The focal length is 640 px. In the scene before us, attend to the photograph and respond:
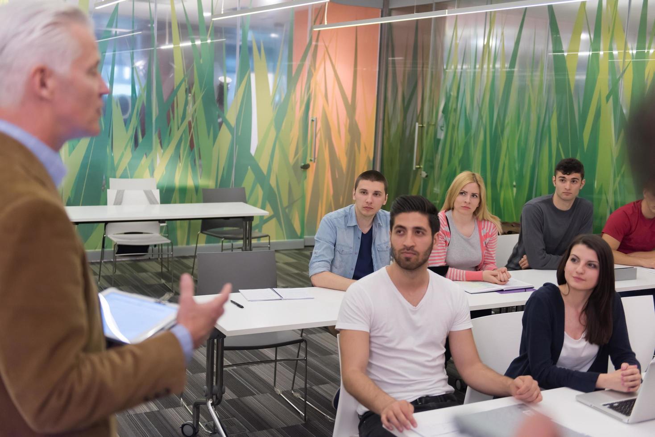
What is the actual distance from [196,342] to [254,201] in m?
7.08

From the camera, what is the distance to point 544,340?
7.98ft

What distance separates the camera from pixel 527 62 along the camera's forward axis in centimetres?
623

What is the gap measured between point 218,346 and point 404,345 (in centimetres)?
106

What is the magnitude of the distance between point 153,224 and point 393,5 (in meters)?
4.42

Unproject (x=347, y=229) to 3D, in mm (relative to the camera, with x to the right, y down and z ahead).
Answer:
(119, 64, 3762)

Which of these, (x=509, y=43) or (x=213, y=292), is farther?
(x=509, y=43)

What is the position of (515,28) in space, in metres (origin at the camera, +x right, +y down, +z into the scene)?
(1.87, -1.90, 6.39)

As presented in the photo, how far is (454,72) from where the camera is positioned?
7.30 m

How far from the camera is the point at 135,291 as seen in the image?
6086mm

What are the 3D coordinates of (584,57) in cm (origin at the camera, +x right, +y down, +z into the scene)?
(225, -141, 562)

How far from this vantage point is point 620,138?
17.6ft

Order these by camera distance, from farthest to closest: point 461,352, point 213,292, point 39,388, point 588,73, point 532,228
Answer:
point 588,73 → point 532,228 → point 213,292 → point 461,352 → point 39,388

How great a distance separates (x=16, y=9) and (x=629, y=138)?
5.27m

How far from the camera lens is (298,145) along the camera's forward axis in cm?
831

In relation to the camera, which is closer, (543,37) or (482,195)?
(482,195)

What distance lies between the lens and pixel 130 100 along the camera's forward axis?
7168 millimetres

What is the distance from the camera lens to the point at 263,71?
7.92 meters

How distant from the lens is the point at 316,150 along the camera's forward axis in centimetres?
844

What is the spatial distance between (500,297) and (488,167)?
3.50 m

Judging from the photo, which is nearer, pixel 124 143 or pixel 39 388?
pixel 39 388

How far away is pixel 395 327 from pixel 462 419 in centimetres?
59

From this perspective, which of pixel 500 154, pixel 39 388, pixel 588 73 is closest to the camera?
pixel 39 388
